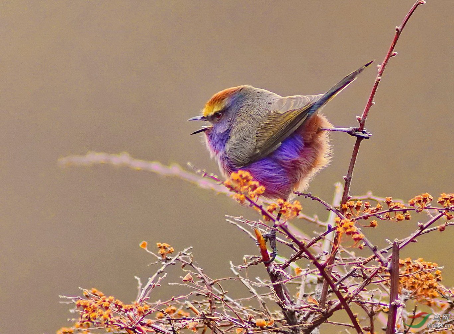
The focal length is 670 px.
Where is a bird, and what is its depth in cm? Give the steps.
Location: (272, 135)
Edge pixels: (190, 134), (370, 134)
Size in pixels = 370 - 190 = 180 px
Real size: about 7.0 cm
Distance = focal length * real size / size in pixels = 670 * 7.0 / 180 = 26.1 cm
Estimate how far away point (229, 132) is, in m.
0.273
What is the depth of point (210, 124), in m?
0.284
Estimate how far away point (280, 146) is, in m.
0.256
